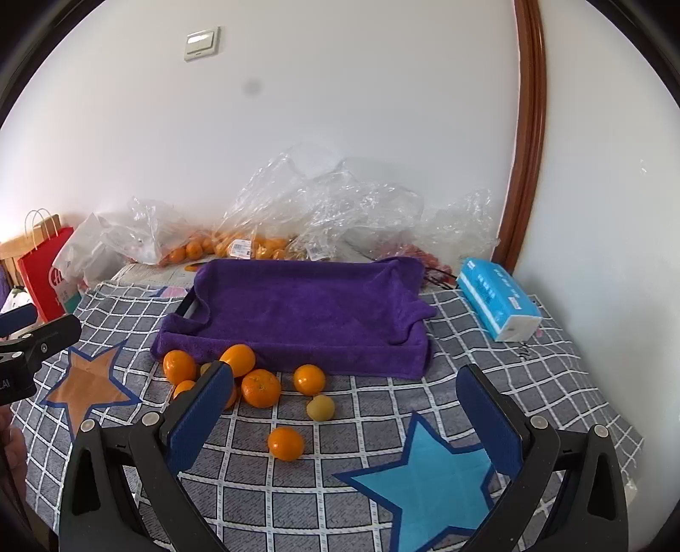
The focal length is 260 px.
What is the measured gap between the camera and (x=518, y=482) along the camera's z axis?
0.041 meters

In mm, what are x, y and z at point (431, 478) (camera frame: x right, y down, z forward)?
(78, 172, 183)

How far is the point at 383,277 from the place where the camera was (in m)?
0.437

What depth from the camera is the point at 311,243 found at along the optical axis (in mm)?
479

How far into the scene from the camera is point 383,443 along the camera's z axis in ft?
0.718

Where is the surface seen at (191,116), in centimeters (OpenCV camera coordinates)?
(-35.3, -39.7, 42.5)

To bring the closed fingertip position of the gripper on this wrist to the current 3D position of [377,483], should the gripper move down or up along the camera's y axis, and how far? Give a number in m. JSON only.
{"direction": "down", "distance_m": 0.132}

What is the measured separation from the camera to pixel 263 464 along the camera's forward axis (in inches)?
7.38

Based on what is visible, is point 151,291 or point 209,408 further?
point 151,291

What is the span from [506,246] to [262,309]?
62.1 cm

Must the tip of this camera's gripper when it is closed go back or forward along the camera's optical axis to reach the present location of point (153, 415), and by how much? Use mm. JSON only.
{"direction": "back", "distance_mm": 69}

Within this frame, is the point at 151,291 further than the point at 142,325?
Yes

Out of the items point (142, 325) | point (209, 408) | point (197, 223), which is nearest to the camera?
point (209, 408)

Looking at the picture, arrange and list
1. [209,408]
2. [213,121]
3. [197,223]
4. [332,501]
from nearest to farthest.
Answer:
[209,408] → [332,501] → [213,121] → [197,223]

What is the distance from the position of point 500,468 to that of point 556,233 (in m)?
0.604

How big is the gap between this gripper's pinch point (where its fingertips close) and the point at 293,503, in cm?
14.8

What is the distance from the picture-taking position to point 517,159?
19.70 inches

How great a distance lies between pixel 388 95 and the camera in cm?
44.2

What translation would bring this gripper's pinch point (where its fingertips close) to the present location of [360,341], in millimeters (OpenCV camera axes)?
(18, 31, 202)

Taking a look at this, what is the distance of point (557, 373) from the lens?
0.277 meters

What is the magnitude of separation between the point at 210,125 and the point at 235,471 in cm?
62.8

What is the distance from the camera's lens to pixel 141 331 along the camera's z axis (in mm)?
304

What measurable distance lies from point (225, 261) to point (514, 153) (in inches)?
28.25

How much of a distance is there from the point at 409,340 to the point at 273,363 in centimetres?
17.0

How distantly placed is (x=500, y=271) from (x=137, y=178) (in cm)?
86.5

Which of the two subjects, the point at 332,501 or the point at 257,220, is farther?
the point at 257,220

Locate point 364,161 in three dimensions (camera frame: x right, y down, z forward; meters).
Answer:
(0.042, -0.278, 0.520)
